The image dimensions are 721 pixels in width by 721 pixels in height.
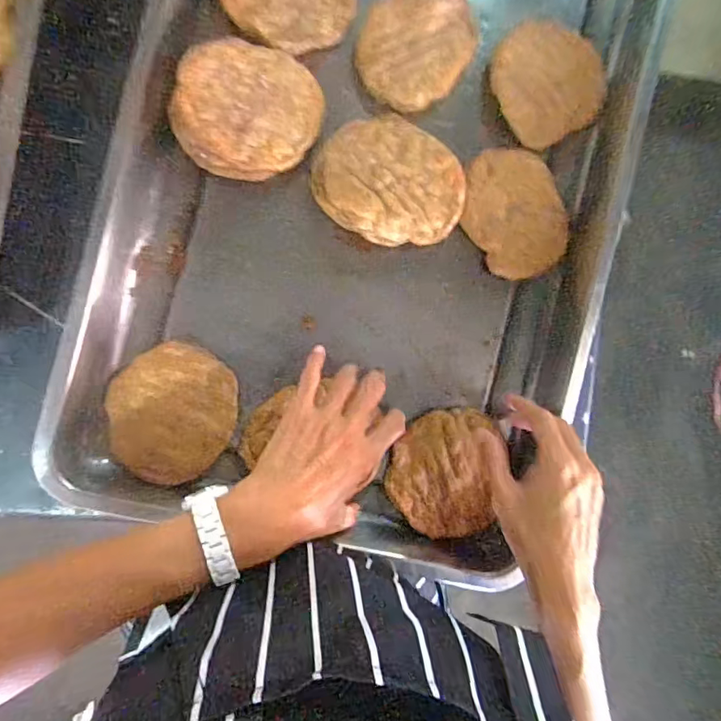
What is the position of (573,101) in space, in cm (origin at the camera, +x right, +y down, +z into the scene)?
(18.2, -22.2, 42.5)

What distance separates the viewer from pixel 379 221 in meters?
0.39

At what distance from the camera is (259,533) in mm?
312

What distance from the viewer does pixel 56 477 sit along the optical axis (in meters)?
0.36

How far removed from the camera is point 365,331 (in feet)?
1.40

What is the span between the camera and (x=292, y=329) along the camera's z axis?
0.42m

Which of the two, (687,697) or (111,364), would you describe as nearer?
(111,364)

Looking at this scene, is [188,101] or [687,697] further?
[687,697]

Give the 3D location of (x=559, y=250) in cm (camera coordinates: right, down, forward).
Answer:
(17.3, -9.6, 43.1)

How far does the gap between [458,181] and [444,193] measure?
0.051ft

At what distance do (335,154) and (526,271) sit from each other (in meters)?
0.19

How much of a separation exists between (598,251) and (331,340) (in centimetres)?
23.3

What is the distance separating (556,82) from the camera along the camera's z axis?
1.390ft

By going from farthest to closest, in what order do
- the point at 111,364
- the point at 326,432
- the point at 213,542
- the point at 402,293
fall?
the point at 402,293, the point at 111,364, the point at 326,432, the point at 213,542

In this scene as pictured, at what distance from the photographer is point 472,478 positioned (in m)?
0.42

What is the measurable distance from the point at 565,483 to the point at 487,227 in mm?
220

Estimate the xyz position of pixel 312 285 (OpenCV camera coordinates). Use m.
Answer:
(-0.041, -0.063, 0.419)

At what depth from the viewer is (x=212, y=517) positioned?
0.971ft

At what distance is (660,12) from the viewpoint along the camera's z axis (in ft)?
1.33

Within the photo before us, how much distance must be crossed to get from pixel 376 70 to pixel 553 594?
0.42 m

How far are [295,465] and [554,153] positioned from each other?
0.36 metres

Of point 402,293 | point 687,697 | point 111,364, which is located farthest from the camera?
point 687,697

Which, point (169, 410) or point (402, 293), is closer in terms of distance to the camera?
point (169, 410)
